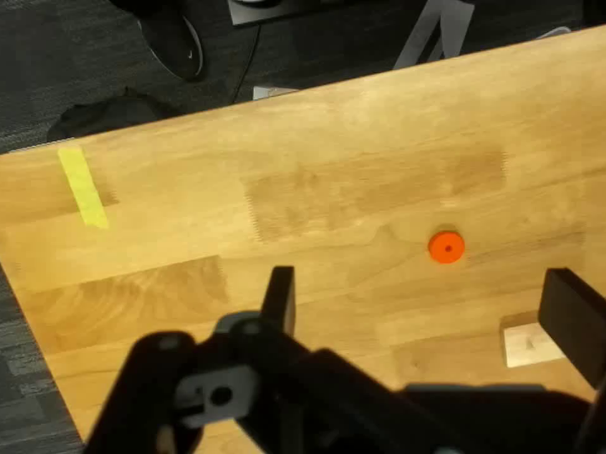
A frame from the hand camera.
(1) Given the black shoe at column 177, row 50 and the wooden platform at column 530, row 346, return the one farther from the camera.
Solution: black shoe
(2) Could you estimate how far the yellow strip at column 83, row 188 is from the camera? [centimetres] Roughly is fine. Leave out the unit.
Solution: 50
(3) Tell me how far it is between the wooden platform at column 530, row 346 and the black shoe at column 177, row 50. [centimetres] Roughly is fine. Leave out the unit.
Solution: 106
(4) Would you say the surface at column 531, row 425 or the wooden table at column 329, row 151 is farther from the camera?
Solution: wooden table at column 329, row 151
